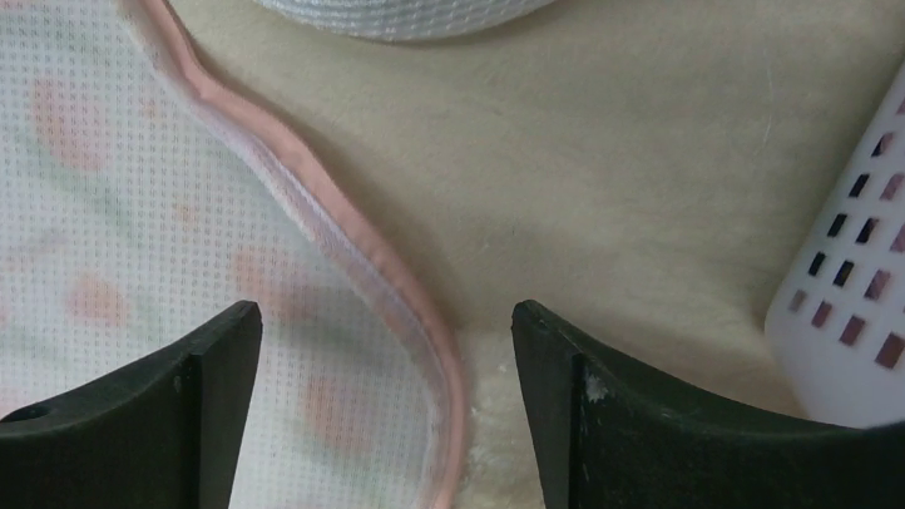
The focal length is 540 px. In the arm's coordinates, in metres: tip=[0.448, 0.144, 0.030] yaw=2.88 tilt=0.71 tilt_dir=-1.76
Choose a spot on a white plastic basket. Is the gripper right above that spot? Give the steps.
White plastic basket: at (840, 314)
Going straight down, the gripper lands at: (389, 297)
Gap right in the picture ≈ 0.102 m
Gap up in the picture ≈ 0.008 m (as if seen from straight overhead; perspective puts the point's pixel below the landing spot)
Picture right, in the arm's axes = (cos(yaw), sin(yaw)) = (cos(2.88), sin(2.88)) = (-0.966, 0.259)
Picture up, in the arm's axes = (-sin(yaw), cos(yaw)) = (-0.259, -0.966)
Move = gap right × picture right + gap up × picture up = 0.102 × (-0.966, 0.259) + 0.008 × (-0.259, -0.966) = (-0.101, 0.019) m
Target = tip + move = (0.448, 0.144) + (-0.101, 0.019) = (0.347, 0.163) m
Distance to move = √((-0.101)² + 0.019²) = 0.103 m
Lined up (within 0.02 m)? 0.103 ≥ 0.02, so no
